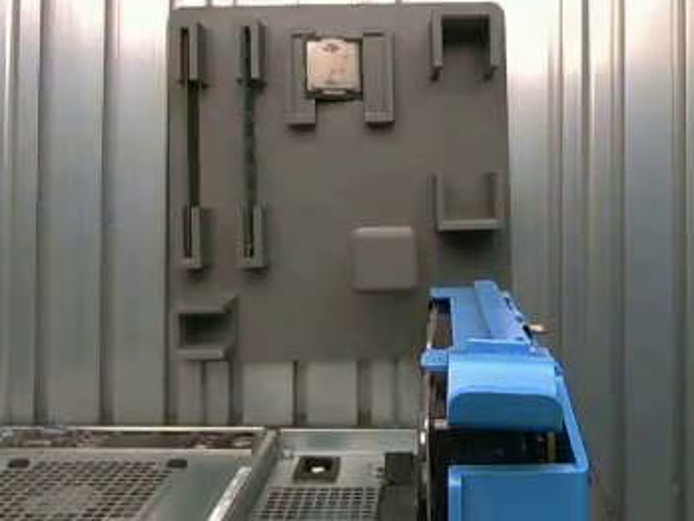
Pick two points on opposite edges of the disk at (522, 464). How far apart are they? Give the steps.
Real size ≈ 2.5 cm
Endpoints: (419, 464), (589, 464)
Size in the image = 589 − 419 = 170 px
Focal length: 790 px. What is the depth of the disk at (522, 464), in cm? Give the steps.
Depth = focal length × real size / size in the image = 790 × 2.5 / 170 = 11.6 cm
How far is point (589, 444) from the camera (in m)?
0.495
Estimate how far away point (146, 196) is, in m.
0.488
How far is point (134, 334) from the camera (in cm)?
48.6
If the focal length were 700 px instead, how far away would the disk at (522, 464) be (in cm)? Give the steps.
Depth = focal length × real size / size in the image = 700 × 2.5 / 170 = 10.3 cm
